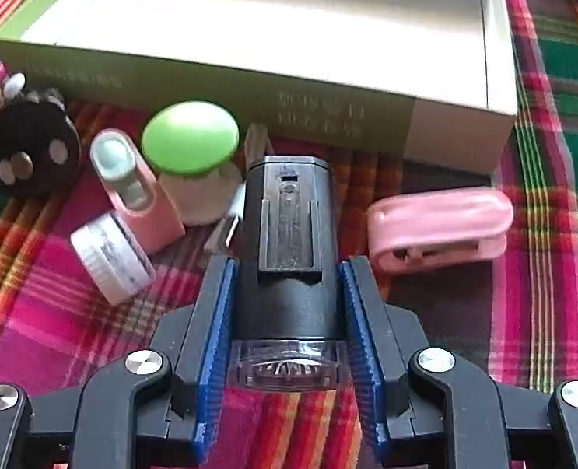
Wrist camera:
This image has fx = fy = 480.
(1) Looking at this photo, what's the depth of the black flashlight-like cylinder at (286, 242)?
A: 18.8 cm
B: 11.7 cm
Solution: B
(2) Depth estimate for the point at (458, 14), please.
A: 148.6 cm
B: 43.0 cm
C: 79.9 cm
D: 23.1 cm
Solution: D
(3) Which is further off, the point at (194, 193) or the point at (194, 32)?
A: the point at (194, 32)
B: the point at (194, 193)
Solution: A
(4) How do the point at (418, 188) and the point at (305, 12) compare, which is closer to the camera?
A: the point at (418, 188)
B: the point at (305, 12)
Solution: A
